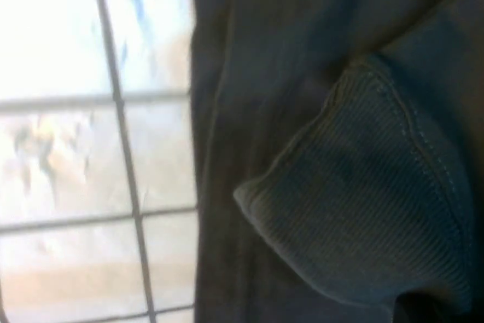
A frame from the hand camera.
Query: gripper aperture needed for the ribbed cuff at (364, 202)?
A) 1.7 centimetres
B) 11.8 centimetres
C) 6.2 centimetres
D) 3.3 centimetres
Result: C) 6.2 centimetres
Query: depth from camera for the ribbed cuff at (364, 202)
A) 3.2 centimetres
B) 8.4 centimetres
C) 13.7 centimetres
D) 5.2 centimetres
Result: C) 13.7 centimetres
